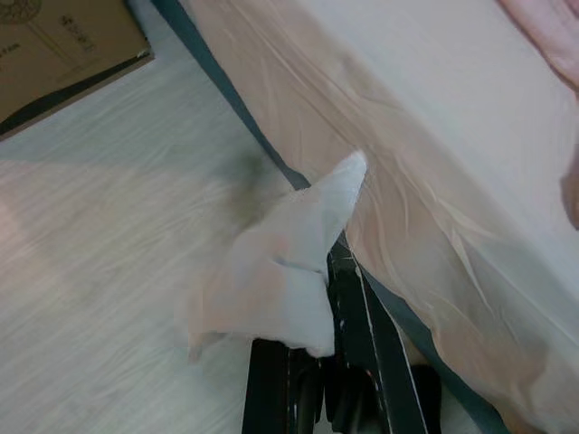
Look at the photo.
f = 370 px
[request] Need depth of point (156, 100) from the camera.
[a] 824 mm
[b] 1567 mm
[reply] [a]
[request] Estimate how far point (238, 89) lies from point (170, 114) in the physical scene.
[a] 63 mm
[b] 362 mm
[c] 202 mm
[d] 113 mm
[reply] [b]
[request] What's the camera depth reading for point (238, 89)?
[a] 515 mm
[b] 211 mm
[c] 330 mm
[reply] [a]
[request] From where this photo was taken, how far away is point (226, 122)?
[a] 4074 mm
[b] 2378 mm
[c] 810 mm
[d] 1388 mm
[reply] [c]
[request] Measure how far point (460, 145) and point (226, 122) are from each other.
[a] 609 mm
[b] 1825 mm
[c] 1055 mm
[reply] [a]
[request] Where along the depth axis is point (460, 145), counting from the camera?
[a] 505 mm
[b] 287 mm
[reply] [b]
